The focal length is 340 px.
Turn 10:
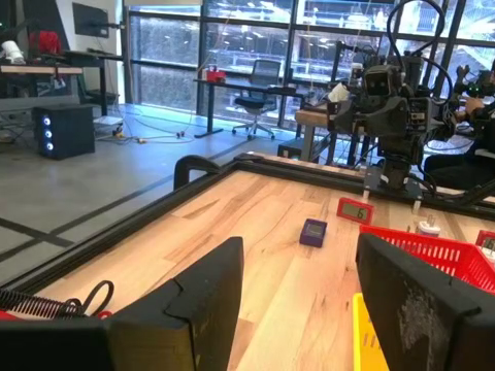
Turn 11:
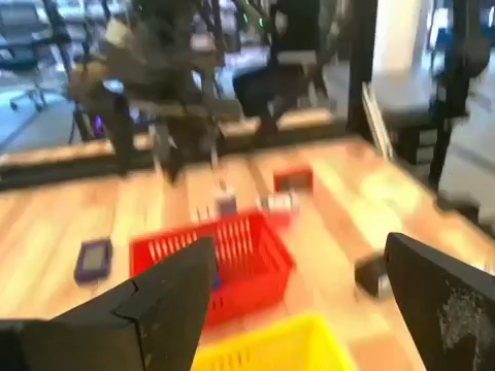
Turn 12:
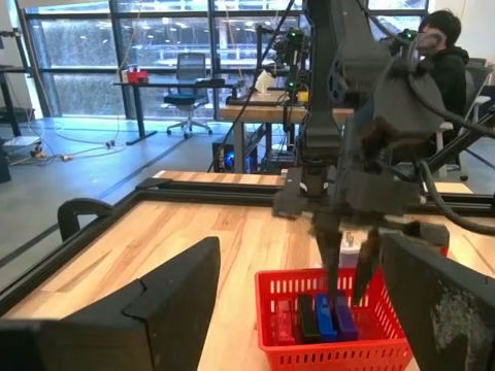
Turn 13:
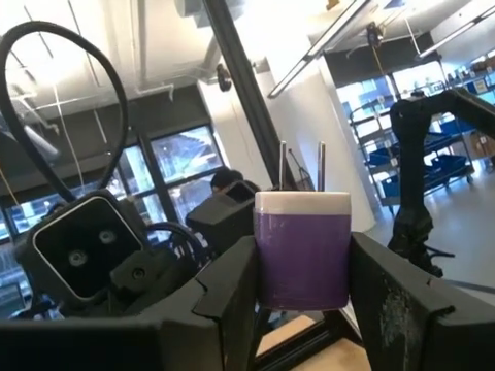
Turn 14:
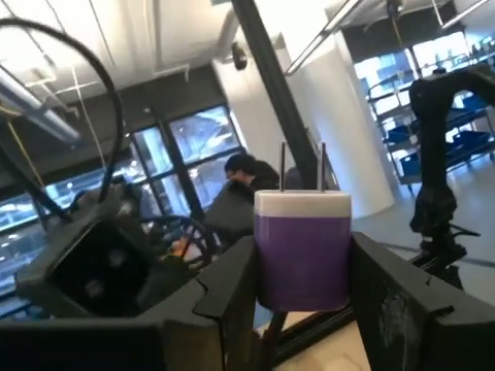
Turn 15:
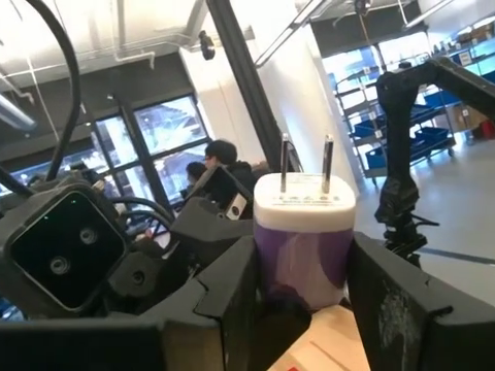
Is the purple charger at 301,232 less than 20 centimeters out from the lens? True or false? true
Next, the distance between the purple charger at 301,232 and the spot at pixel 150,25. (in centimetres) 441.9
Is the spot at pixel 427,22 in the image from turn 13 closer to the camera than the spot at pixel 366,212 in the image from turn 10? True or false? false
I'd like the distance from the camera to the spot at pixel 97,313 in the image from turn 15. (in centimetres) 16.4
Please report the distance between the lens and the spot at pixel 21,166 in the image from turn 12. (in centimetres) 374.8
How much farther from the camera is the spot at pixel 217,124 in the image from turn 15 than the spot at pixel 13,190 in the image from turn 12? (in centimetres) 128.3
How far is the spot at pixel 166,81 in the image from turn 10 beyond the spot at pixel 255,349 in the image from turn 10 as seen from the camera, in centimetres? 422.0
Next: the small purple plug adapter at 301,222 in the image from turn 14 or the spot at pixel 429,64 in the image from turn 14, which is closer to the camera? small purple plug adapter at 301,222 in the image from turn 14
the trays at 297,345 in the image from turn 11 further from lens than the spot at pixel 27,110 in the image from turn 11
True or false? false
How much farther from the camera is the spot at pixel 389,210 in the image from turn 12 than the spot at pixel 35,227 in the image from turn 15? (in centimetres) 13.3
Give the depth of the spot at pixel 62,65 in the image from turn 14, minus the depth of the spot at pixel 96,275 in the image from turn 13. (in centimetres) 365.4
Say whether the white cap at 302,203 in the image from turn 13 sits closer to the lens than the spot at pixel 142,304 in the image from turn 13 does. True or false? true
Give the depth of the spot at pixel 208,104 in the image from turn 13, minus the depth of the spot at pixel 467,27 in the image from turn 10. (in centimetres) 160.4
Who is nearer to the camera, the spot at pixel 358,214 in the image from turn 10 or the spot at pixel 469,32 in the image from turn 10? spot at pixel 358,214 in the image from turn 10
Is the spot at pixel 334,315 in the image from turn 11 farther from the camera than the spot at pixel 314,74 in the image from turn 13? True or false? false
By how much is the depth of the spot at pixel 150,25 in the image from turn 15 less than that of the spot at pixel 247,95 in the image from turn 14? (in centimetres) 60.2
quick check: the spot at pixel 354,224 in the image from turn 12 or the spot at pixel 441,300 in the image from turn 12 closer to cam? spot at pixel 441,300 in the image from turn 12
